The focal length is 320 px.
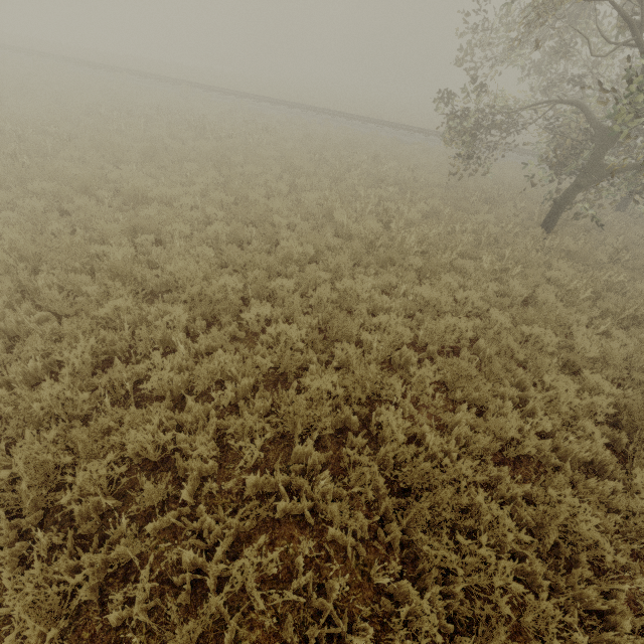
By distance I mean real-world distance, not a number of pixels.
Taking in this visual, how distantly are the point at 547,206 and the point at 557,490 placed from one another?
13.4 metres

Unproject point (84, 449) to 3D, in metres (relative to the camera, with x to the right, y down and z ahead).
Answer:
(-2.52, 1.35, 3.41)

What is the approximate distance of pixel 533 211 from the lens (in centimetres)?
1306

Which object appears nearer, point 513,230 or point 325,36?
point 513,230

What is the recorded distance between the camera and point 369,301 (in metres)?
6.80

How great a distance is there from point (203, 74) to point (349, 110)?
15.5m

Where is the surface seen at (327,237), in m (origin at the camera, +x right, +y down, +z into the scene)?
(0.15, -2.26, 8.66)

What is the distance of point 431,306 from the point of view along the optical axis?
687 cm

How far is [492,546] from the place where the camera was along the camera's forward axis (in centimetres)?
372

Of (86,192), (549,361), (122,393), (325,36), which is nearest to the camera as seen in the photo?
(122,393)

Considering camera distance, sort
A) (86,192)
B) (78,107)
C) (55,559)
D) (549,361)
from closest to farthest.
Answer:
(55,559) → (549,361) → (86,192) → (78,107)

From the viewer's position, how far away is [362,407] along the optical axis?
491 cm

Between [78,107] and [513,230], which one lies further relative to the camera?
[78,107]

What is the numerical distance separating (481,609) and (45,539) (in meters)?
4.38

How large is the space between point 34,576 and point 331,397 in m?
3.39

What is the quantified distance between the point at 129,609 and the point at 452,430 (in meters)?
4.29

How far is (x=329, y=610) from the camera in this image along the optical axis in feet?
9.36

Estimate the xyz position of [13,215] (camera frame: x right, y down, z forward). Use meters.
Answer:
(-6.84, -2.36, 7.14)

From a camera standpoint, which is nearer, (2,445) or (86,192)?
(2,445)

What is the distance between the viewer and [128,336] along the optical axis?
5.14 meters

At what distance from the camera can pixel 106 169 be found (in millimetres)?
10102
